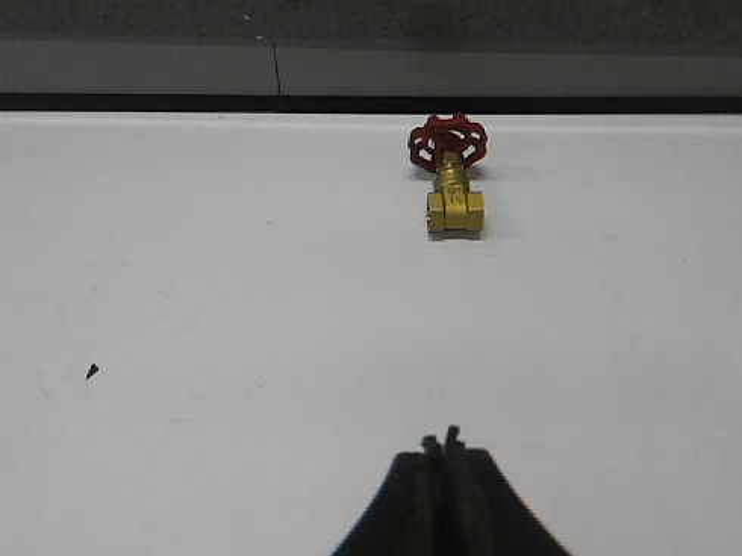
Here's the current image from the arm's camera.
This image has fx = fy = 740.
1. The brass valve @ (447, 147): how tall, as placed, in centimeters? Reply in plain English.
It stands 4.2 centimetres high.
